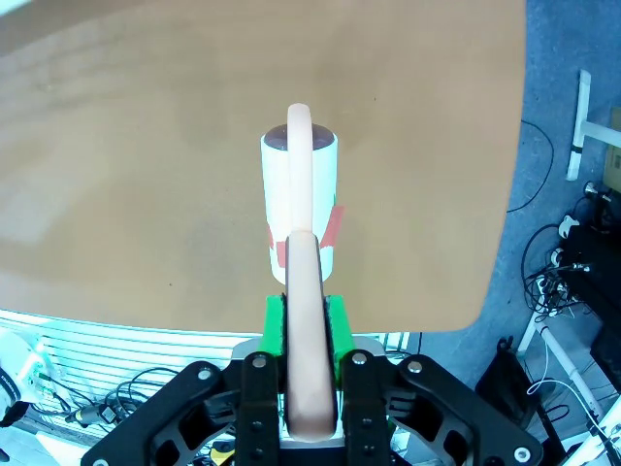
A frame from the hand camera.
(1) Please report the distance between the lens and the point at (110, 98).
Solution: Roughly 35.5 centimetres.
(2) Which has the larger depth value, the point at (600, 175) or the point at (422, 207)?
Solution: The point at (600, 175).
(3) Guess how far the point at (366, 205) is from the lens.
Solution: Roughly 41.8 centimetres.
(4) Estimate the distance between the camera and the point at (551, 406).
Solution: Roughly 183.6 centimetres.
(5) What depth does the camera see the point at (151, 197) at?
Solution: Roughly 40.9 centimetres.
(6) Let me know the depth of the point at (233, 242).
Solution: Roughly 43.5 centimetres.
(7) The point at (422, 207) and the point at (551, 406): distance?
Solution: Roughly 240.4 centimetres.
